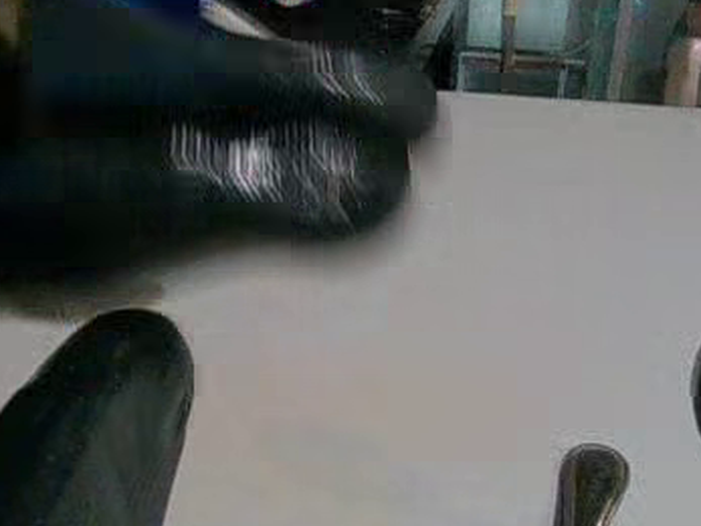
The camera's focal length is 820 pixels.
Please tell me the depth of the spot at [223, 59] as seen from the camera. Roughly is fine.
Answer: 103 millimeters
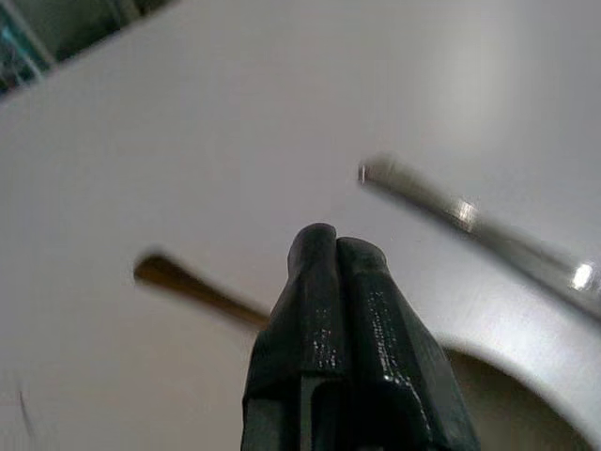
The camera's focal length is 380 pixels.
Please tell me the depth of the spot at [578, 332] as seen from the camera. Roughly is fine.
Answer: 129 millimeters
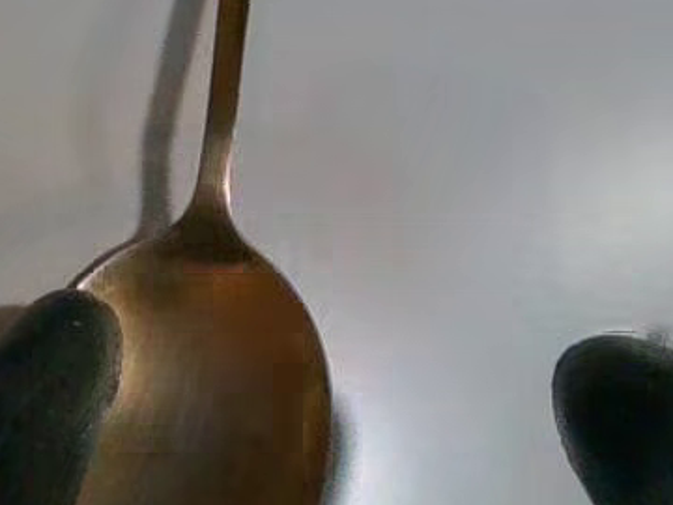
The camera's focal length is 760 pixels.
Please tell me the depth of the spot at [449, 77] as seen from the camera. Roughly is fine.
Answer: 170 millimeters
